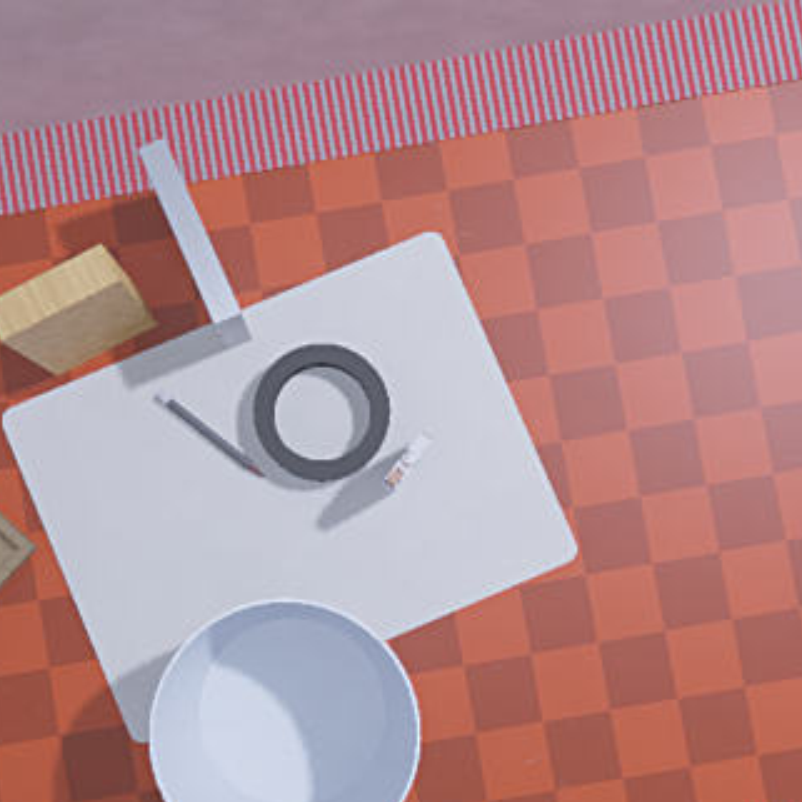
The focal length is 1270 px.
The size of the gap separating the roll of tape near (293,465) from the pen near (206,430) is 1.3 centimetres.
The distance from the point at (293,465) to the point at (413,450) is 11.0 centimetres.
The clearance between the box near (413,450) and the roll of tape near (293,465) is 1.8 centimetres.
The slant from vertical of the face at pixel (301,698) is 90°.
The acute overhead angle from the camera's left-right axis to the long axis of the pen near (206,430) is 38°.
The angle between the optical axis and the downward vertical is 7°.
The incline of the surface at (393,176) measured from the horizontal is 0°.
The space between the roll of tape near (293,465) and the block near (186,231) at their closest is 2.8 centimetres.
